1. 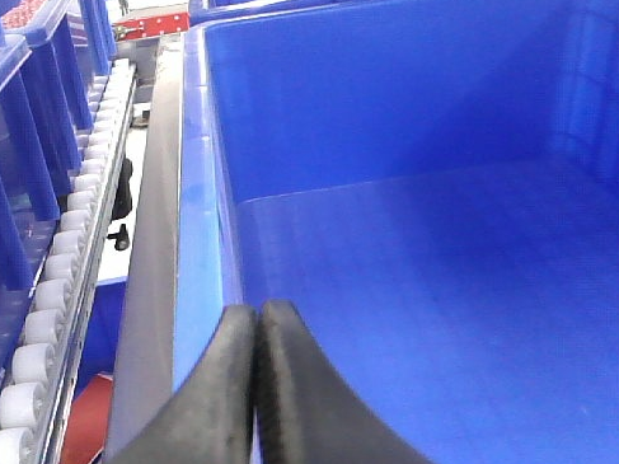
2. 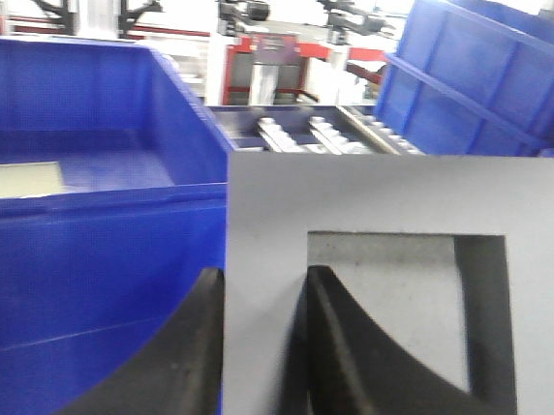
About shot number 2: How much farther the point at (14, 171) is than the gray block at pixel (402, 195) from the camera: 62cm.
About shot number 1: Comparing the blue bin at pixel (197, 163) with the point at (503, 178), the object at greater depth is the point at (503, 178).
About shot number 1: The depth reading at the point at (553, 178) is 55cm.
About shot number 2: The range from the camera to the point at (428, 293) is 13cm.
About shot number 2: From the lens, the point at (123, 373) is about 7cm away.
